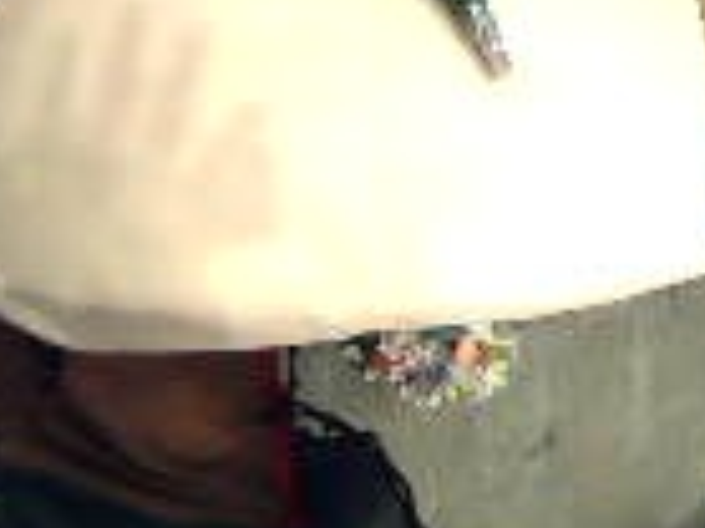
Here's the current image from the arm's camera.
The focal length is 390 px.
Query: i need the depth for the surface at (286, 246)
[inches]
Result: 7.9 in or so.
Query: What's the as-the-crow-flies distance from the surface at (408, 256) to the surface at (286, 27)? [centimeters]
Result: 13.7 cm or so.
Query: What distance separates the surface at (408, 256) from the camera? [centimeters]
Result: It's roughly 21.2 cm from the lens.
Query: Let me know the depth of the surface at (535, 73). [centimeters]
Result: About 20.9 cm.
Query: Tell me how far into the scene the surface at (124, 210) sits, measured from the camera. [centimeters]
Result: About 18.2 cm from the camera.
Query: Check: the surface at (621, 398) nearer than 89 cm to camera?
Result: no
